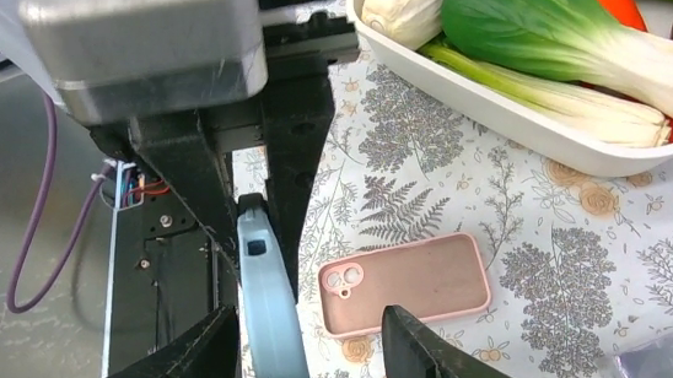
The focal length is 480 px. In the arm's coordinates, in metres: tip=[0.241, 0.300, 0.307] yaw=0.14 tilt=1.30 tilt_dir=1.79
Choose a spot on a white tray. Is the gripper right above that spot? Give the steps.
White tray: pixel (597, 158)
Where the gripper would land: (306, 319)
Gap right in the picture ≈ 0.171 m
Gap up in the picture ≈ 0.178 m
Picture right, in the arm's axes = (cos(yaw), sin(yaw)) = (cos(0.14), sin(0.14)) = (0.990, 0.140)
Picture up, in the arm's axes = (-sin(yaw), cos(yaw)) = (-0.140, 0.990)
Move = gap right × picture right + gap up × picture up = 0.171 × (0.990, 0.140) + 0.178 × (-0.140, 0.990) = (0.144, 0.200) m
Target = tip + move = (0.241, 0.300) + (0.144, 0.200) = (0.385, 0.500) m
Distance to move = √(0.144² + 0.200²) = 0.246 m
Lined up (within 0.02 m)? 0.246 ≥ 0.02, so no
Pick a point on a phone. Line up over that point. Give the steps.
Phone: pixel (434, 276)
Where the gripper would land: (306, 319)
Gap right in the picture ≈ 0.036 m
Gap up in the picture ≈ 0.118 m
Picture right, in the arm's axes = (cos(yaw), sin(yaw)) = (cos(0.14), sin(0.14)) = (0.990, 0.140)
Picture up, in the arm's axes = (-sin(yaw), cos(yaw)) = (-0.140, 0.990)
Move = gap right × picture right + gap up × picture up = 0.036 × (0.990, 0.140) + 0.118 × (-0.140, 0.990) = (0.019, 0.122) m
Target = tip + move = (0.241, 0.300) + (0.019, 0.122) = (0.260, 0.422) m
Distance to move = √(0.019² + 0.122²) = 0.123 m
Already lined up (within 0.02 m)? 0.123 ≥ 0.02, so no
